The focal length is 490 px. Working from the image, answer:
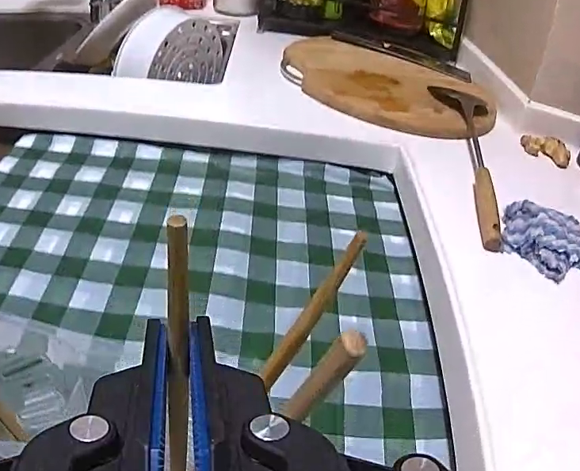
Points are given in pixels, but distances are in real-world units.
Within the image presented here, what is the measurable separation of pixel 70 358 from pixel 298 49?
0.595m

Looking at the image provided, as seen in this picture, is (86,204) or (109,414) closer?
(109,414)

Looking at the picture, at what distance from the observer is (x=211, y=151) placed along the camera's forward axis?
57.9cm

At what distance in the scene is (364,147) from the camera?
1.882ft

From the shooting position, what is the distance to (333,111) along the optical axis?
0.618 metres

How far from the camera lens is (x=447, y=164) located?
55.8 cm

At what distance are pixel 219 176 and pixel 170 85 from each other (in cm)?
16.5

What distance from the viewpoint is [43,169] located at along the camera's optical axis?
50.3 cm

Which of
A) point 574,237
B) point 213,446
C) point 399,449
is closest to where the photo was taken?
point 213,446

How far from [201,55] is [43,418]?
0.574 m

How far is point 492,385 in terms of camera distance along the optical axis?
0.318 m

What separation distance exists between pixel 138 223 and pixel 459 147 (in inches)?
16.17

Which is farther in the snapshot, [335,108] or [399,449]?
[335,108]

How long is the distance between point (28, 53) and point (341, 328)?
2.253 ft

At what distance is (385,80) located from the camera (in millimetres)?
693

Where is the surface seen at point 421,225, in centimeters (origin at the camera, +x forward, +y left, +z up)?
(47.2, -13.1, 0.9)

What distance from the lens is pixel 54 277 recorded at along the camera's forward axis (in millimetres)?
386

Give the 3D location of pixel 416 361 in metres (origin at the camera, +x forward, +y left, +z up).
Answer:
(0.392, -0.109, -0.104)

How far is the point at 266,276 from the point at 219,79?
13.96 inches

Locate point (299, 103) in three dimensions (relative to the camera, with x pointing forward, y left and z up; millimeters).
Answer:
(620, -17, 171)

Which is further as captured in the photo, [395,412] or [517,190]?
[517,190]

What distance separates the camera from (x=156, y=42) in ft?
2.091

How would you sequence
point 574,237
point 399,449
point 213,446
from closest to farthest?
point 213,446
point 399,449
point 574,237
